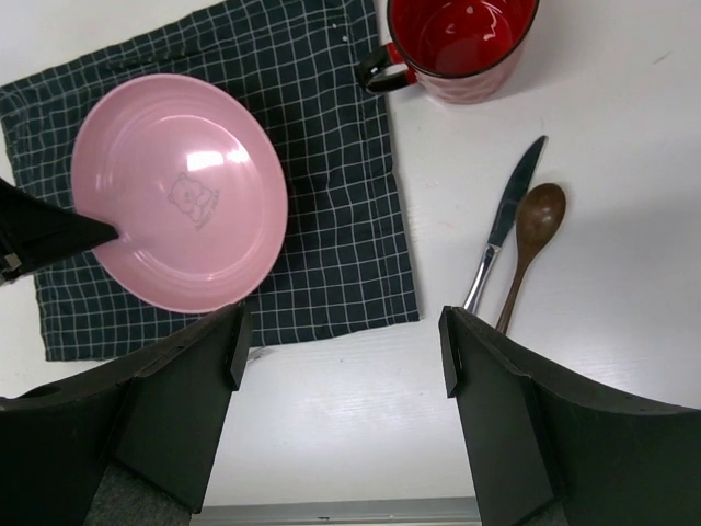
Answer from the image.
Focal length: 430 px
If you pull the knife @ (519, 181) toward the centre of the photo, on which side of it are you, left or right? Left
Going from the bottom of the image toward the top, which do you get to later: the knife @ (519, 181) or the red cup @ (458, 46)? The red cup
